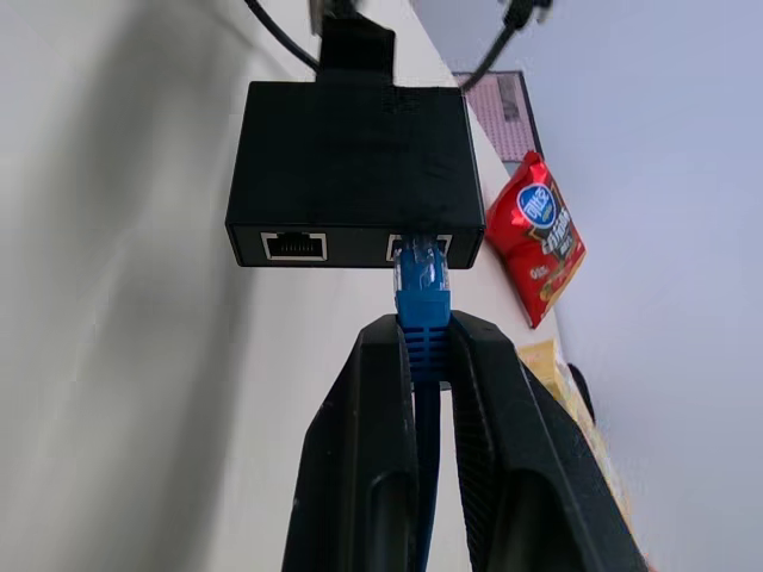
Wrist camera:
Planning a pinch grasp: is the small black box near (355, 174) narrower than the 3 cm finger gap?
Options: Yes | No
No
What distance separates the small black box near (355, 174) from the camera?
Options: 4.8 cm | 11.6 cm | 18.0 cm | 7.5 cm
11.6 cm
